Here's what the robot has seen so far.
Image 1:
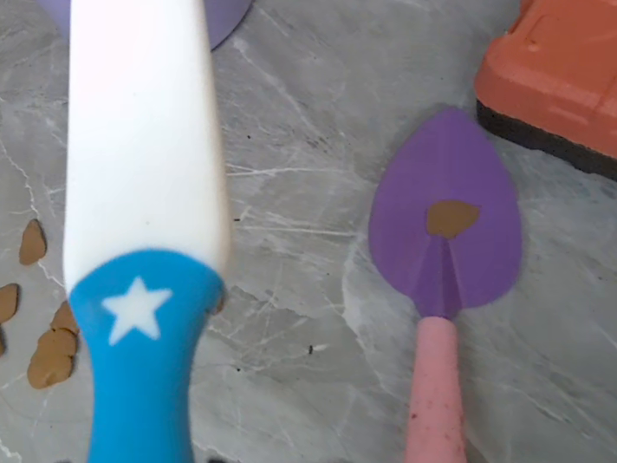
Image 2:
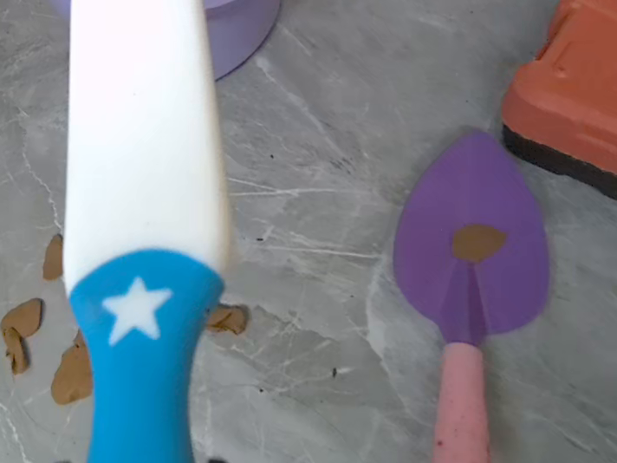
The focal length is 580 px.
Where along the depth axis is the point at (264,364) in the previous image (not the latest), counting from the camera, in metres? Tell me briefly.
Approximately 0.327 m.

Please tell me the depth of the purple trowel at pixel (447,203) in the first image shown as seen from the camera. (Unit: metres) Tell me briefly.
About 0.352 m from the camera.

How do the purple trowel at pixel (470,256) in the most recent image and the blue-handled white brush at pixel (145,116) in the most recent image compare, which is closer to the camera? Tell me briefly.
The blue-handled white brush sits closer.

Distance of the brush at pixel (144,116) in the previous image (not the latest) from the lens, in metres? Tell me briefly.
About 0.119 m.

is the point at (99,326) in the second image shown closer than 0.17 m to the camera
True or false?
true

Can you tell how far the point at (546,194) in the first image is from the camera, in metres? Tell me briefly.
Roughly 0.358 m.

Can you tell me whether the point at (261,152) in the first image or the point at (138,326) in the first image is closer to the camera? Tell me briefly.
The point at (138,326) in the first image, it seems.

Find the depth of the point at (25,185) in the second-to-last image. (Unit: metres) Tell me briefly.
Approximately 0.382 m.

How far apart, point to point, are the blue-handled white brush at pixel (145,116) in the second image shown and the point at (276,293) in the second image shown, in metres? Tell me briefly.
0.242 m

